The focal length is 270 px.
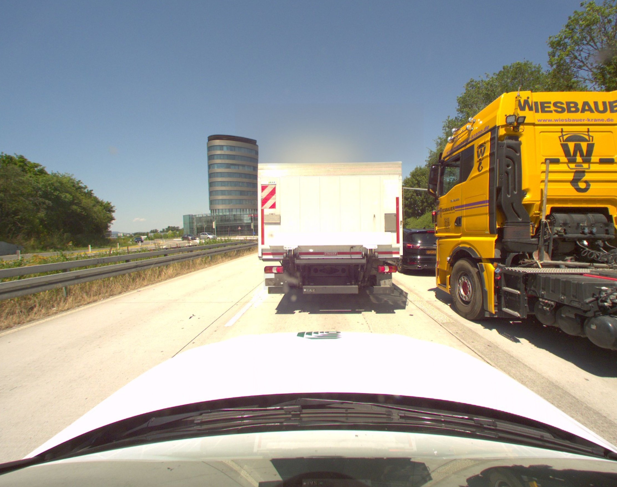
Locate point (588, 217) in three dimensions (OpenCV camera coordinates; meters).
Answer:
(4.08, -0.39, 3.80)

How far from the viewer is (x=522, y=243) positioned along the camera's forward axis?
3.84 m

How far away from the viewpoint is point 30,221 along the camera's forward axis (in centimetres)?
2752

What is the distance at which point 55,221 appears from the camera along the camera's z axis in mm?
31276

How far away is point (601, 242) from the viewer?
13.7 ft

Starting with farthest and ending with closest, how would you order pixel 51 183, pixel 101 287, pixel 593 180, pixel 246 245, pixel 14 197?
pixel 51 183 > pixel 14 197 > pixel 246 245 > pixel 101 287 > pixel 593 180

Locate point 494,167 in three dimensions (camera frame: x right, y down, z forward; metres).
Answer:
(2.74, -1.11, 3.83)

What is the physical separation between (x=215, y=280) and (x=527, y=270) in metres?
7.97

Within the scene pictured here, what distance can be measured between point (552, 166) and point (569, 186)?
35 centimetres

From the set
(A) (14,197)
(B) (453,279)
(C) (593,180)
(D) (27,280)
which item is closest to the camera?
(C) (593,180)

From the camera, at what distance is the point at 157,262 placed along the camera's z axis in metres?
9.57

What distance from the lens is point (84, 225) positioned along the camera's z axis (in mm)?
40609

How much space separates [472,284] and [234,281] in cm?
666

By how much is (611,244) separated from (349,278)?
13.8 feet

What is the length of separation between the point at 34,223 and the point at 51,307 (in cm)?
3183

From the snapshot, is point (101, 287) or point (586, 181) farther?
point (101, 287)

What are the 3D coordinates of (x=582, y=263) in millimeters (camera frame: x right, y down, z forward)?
(3851, 271, 3695)

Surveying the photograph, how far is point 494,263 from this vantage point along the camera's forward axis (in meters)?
3.91

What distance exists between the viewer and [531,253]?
3810mm

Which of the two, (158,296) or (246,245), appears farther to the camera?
(246,245)

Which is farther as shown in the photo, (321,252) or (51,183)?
(51,183)

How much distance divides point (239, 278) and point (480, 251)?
7.07 meters

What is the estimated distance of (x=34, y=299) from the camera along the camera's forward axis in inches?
236
